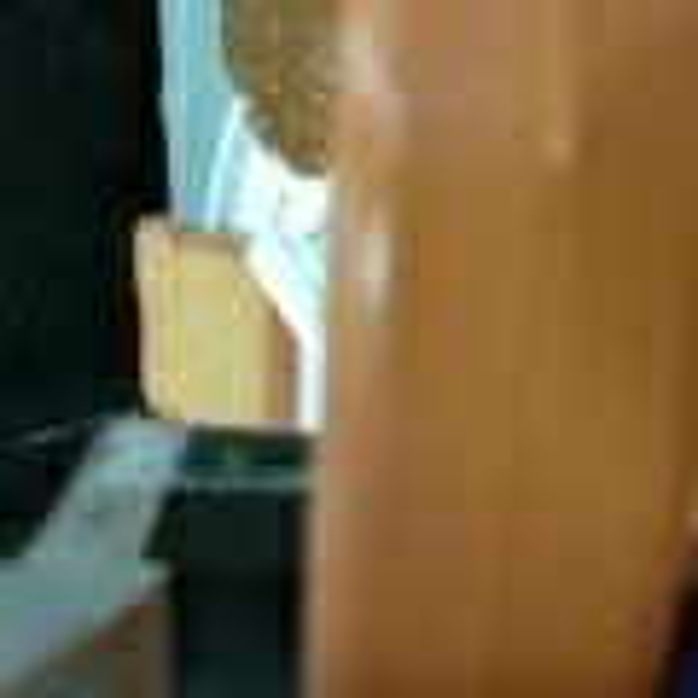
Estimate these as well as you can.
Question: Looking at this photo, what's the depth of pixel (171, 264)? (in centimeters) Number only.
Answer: 32.7

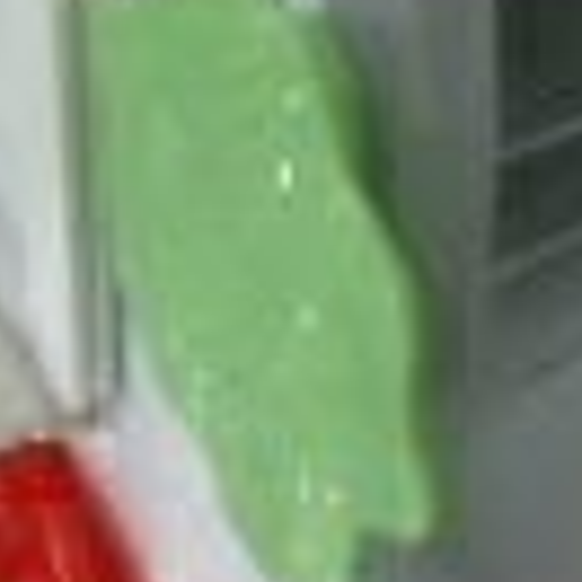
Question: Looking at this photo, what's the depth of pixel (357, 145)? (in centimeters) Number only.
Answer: 11.7

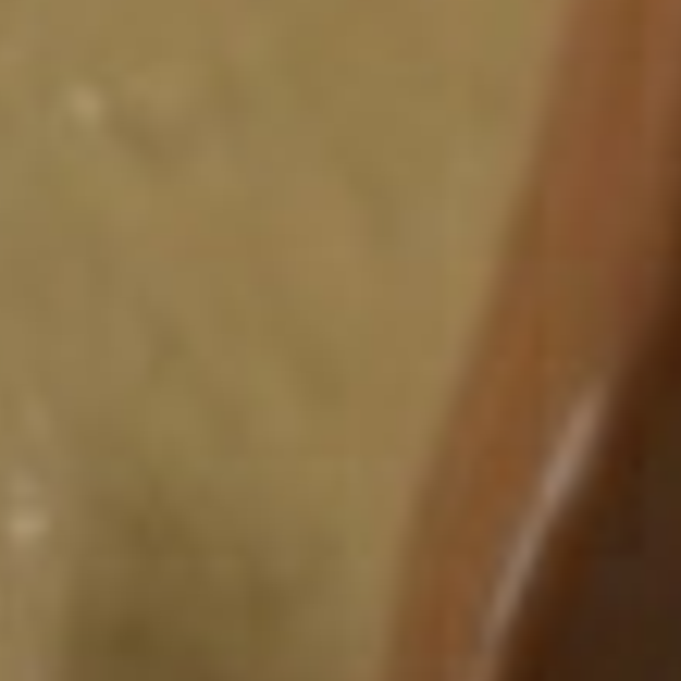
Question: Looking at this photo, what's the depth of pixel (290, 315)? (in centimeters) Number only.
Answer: 6.6

